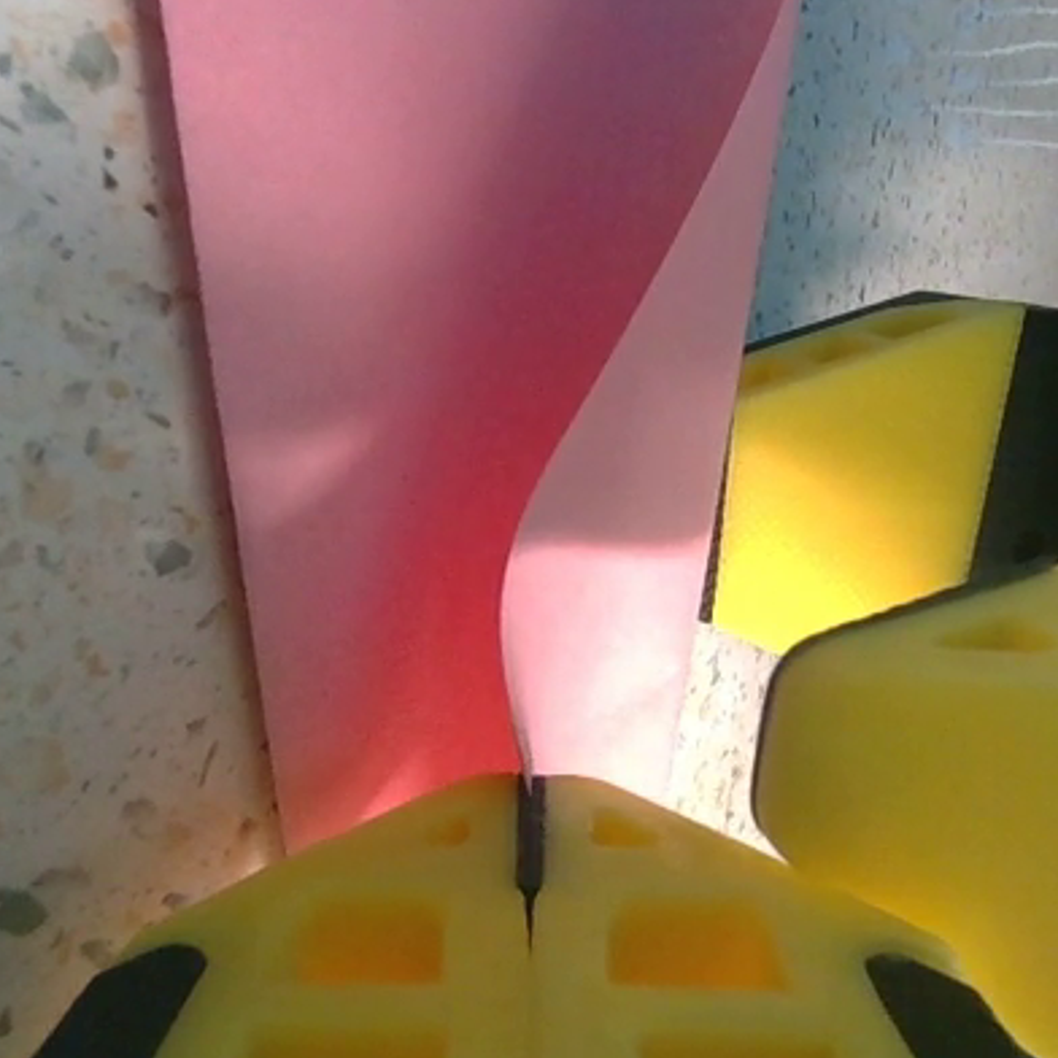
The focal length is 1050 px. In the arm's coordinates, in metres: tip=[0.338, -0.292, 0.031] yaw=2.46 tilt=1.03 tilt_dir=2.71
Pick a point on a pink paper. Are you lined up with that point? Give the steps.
Pink paper: pixel (479, 87)
Spot straight below the gripper: (383, 778)
Offset right in the image ~ 0.015 m
Offset up in the image ~ 0.064 m
Image right, in the arm's axes = (cos(yaw), sin(yaw)) = (cos(2.46), sin(2.46)) = (-0.777, 0.630)
Image up, in the arm's axes = (-sin(yaw), cos(yaw)) = (-0.630, -0.777)
Move = offset right * image right + offset up * image up = 0.015 * (-0.777, 0.630) + 0.064 * (-0.630, -0.777) = (-0.052, -0.040) m
New position = tip + move = (0.338, -0.292) + (-0.052, -0.040) = (0.286, -0.332) m
Distance to move = sqrt((-0.052)**2 + (-0.040)**2) = 0.066 m
Lined up (within 0.02 m)? 0.066 >= 0.02, so no
